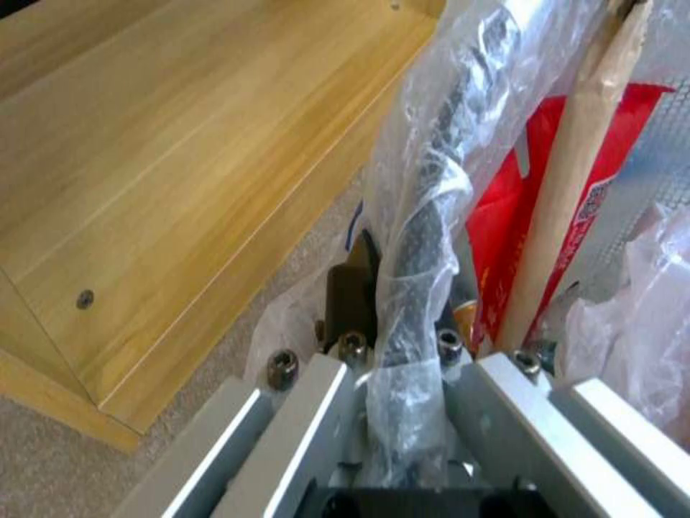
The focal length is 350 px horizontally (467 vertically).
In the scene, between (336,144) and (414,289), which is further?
(336,144)

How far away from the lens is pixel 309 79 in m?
0.43

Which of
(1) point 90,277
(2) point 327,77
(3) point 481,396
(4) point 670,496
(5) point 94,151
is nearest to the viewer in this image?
(4) point 670,496

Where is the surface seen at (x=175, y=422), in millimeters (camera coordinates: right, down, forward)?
(-167, 122, 345)

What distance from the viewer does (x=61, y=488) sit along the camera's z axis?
1.029ft

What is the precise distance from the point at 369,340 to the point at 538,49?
0.09 m

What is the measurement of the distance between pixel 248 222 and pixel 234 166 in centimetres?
5.5

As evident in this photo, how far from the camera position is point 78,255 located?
307mm

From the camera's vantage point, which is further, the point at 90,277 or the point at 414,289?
the point at 90,277

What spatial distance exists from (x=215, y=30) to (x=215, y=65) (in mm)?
52

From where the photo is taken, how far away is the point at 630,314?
134mm

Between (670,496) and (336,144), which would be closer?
(670,496)

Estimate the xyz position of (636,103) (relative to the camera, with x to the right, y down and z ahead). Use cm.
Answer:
(12.2, -4.8, 14.5)

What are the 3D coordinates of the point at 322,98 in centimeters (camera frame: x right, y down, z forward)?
(-2.6, -14.3, 41.8)

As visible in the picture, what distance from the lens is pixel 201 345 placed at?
1.154 ft

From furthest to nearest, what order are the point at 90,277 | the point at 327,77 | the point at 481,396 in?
the point at 327,77 > the point at 90,277 > the point at 481,396

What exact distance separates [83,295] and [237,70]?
0.25m

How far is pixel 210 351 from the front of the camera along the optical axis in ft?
1.22

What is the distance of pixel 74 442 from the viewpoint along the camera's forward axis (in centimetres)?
32.9

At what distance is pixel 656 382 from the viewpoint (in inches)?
5.10

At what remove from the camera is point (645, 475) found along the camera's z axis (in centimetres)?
6.6

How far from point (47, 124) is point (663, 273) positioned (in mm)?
498

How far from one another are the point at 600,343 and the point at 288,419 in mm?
131
